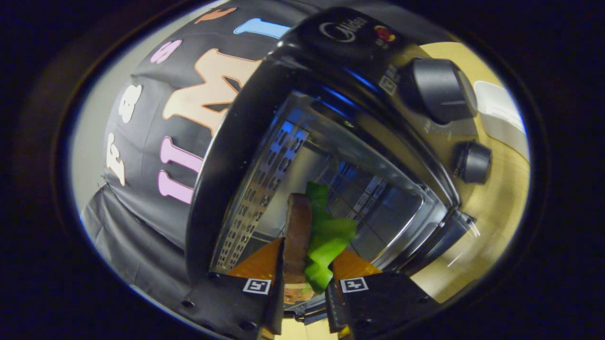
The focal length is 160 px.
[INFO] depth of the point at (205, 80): 0.384 m
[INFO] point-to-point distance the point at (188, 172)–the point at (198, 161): 0.072 m
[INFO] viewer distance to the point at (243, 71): 0.413 m
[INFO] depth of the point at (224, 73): 0.397 m
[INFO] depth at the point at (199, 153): 0.462 m
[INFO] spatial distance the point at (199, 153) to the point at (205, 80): 0.312 m
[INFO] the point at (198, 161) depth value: 0.470 m
